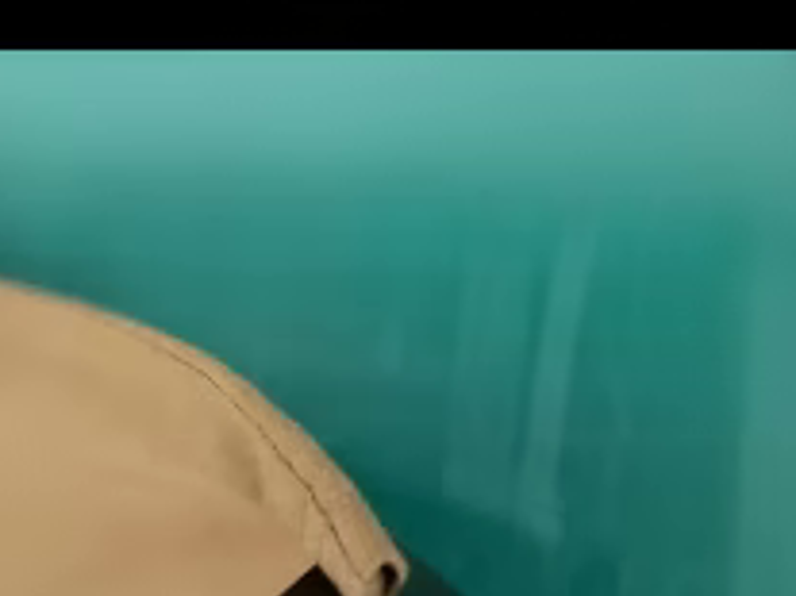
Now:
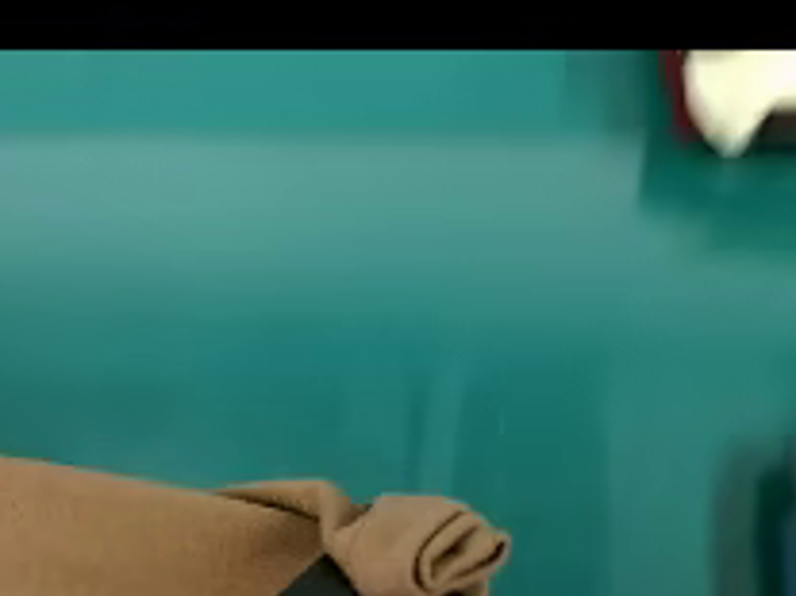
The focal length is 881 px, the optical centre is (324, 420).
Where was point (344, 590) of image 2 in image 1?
on the gripper
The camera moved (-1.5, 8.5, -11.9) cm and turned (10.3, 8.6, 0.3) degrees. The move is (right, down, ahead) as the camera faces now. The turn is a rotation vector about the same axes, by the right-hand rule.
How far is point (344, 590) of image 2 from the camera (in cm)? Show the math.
Match in image 1: it moves with the camera, so can't triangulate
Depth by eye ≈ 13.8 cm
